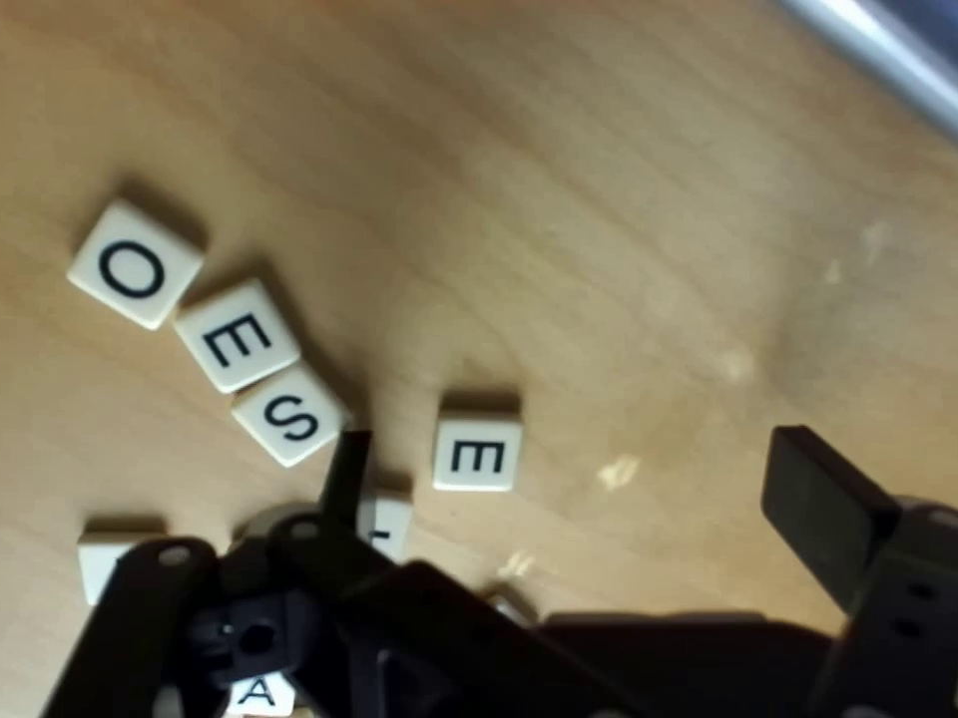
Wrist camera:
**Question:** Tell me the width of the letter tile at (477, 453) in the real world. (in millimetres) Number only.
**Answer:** 19

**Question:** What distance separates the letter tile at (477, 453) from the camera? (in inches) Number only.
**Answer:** 6

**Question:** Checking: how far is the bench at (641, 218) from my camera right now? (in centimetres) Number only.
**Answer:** 14

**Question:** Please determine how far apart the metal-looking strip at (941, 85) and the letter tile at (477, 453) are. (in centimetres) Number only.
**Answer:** 11

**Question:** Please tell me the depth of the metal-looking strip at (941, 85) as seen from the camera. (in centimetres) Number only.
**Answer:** 12

